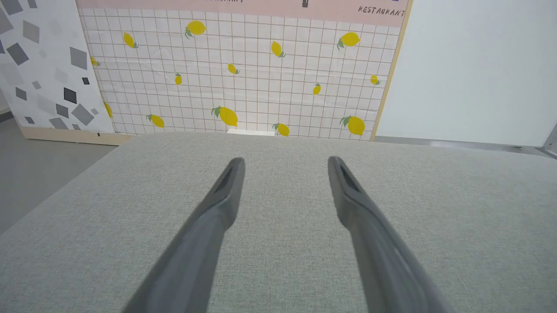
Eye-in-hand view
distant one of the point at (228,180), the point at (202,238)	The point at (228,180)
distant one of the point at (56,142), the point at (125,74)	The point at (56,142)
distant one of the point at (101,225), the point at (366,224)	The point at (101,225)
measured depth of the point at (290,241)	228 millimeters
